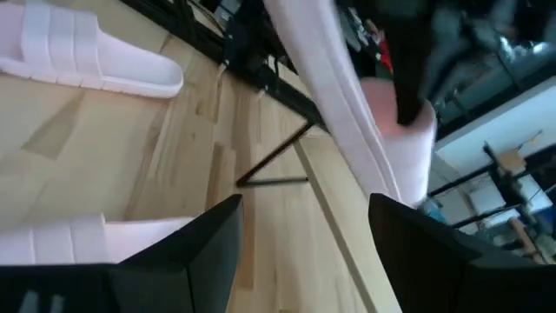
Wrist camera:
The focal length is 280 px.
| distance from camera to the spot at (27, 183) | 27.6 cm |
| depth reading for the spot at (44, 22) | 32.1 cm |
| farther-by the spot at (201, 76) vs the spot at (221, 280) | 47.1 cm |
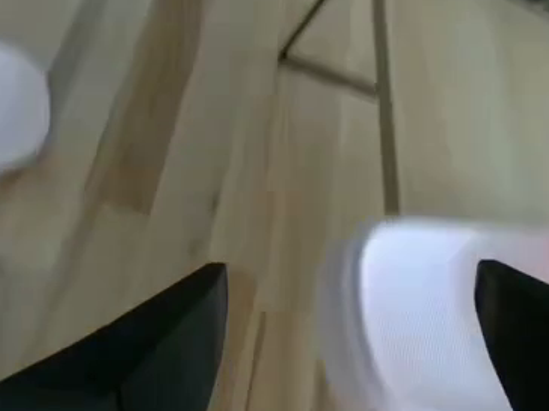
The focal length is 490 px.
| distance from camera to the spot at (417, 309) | 21.6 cm |
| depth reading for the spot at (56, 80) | 33.3 cm |
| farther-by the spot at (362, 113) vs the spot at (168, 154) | 9.8 cm |
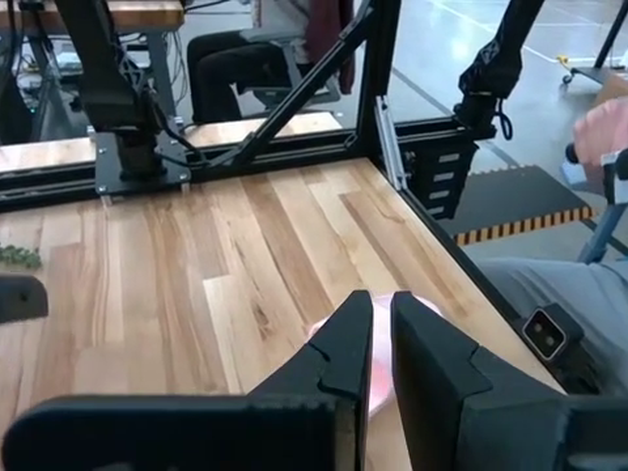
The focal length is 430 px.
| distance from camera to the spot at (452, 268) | 55.1 cm |
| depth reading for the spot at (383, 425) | 39.1 cm |
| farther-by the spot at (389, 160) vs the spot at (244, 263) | 15.6 cm |
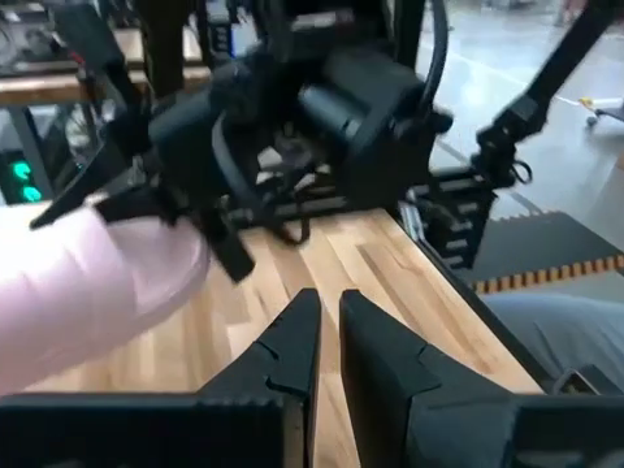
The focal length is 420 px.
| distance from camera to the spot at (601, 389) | 41.0 cm |
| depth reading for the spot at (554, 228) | 238.3 cm |
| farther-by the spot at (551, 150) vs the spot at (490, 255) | 119.4 cm |
